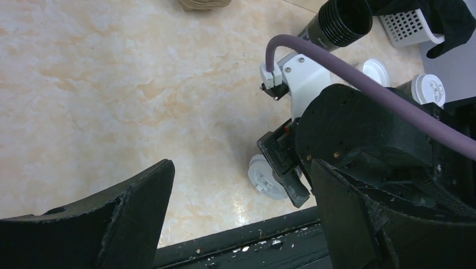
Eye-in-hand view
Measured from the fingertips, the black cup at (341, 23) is 367 millimetres away.
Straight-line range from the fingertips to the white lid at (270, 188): 253 millimetres.
